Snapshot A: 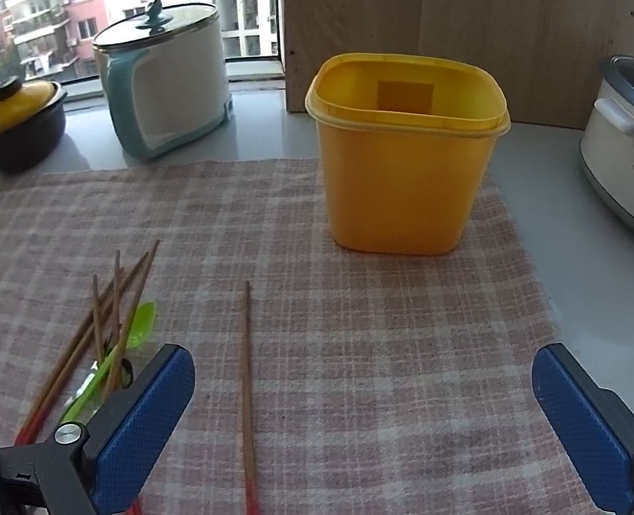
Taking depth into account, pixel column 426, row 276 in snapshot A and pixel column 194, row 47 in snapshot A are 35.6 centimeters apart.
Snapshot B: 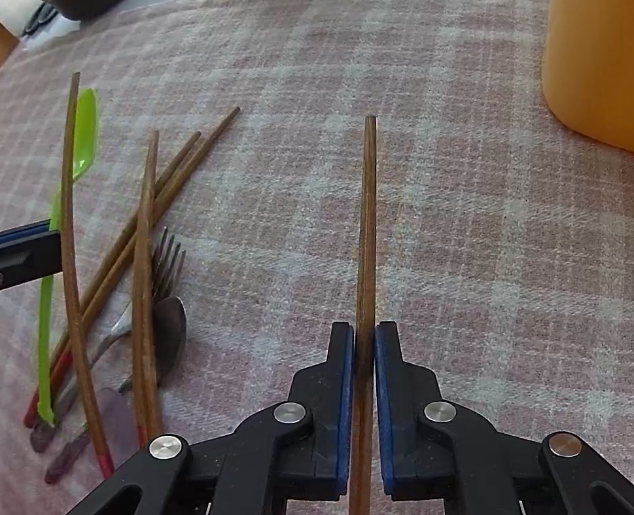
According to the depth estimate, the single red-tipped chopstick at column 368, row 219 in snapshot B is 15.1 centimeters from the camera.
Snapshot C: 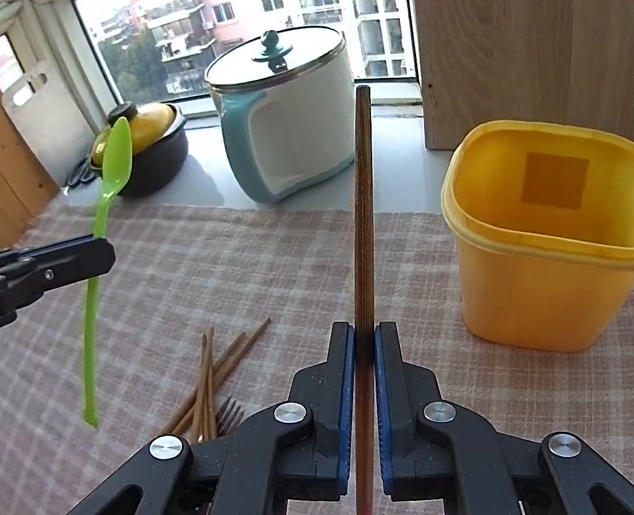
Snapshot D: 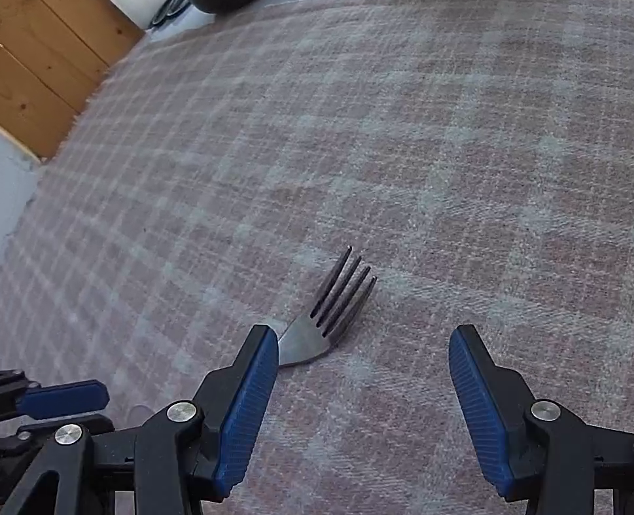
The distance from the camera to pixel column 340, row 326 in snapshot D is 17.2 centimeters.
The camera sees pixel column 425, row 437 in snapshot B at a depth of 7.6 centimeters.
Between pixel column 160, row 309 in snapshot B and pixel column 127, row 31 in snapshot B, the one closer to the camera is pixel column 160, row 309 in snapshot B.
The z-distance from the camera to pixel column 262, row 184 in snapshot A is 42.0 centimeters.
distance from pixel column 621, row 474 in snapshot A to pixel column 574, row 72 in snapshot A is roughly 58.9 centimeters
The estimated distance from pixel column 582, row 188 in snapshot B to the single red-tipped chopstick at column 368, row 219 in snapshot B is 10.3 centimeters.
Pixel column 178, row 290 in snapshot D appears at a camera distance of 23.5 centimeters.
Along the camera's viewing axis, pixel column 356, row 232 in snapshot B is 18.0 centimeters out.
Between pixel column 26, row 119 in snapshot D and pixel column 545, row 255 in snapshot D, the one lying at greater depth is pixel column 26, row 119 in snapshot D.
